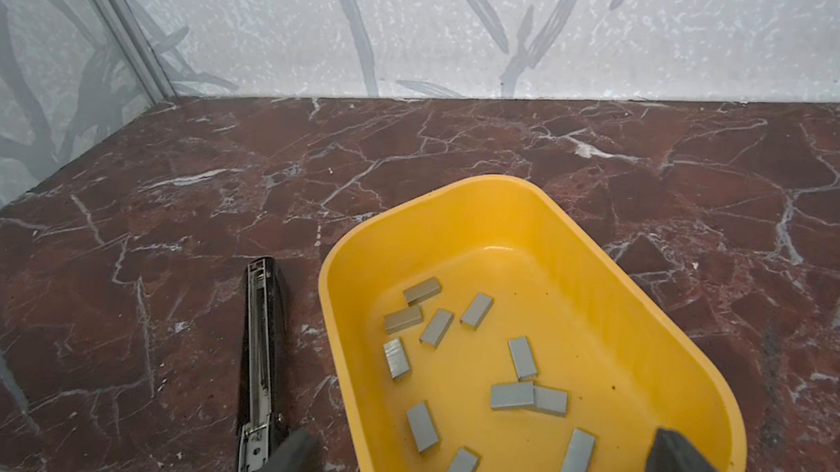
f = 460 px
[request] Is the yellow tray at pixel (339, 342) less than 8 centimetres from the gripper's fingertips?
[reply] No
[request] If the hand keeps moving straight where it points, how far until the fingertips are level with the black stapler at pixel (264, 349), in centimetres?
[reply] 17.4 centimetres more.
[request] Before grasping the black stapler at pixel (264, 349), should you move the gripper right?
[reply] No
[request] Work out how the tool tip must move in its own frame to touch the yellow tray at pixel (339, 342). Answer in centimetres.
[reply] In the end effector's own frame, reaching the yellow tray at pixel (339, 342) takes a move of 7.7 centimetres to the left, 10.1 centimetres down and 13.4 centimetres forward.
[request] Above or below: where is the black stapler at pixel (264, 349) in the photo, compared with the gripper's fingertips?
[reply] The black stapler at pixel (264, 349) appears above the gripper's fingertips in the photo.
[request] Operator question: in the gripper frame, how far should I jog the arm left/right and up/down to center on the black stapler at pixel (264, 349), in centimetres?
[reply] It's 14.4 centimetres to the left and 14.5 centimetres down in the gripper's frame.
